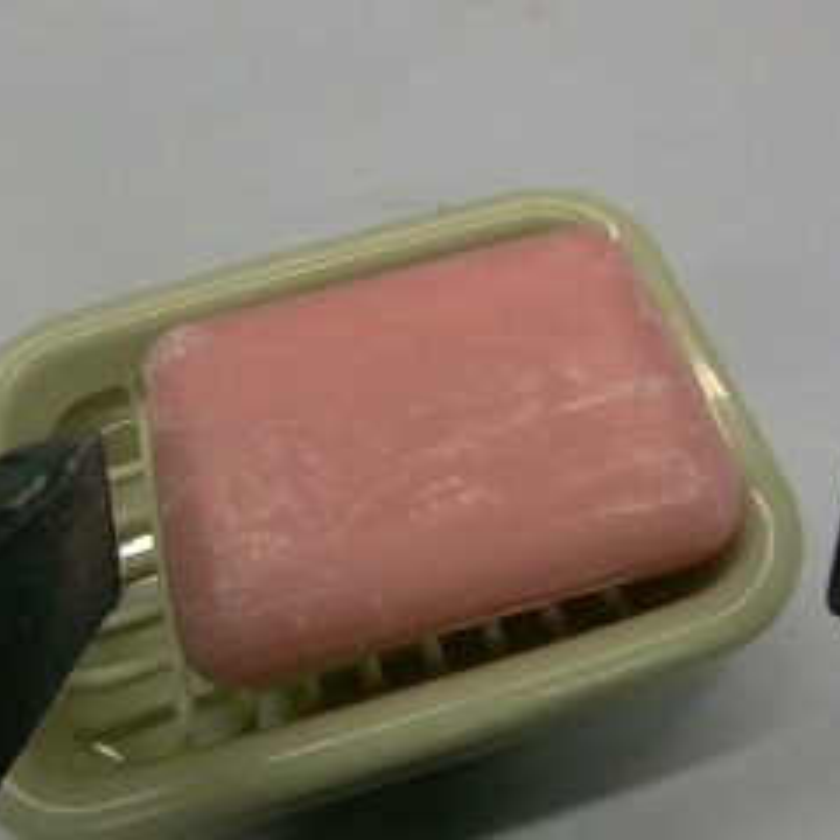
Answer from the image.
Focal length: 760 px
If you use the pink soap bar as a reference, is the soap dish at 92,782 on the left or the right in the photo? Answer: left
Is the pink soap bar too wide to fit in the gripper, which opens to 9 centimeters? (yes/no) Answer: no
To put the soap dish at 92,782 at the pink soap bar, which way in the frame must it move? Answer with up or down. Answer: up
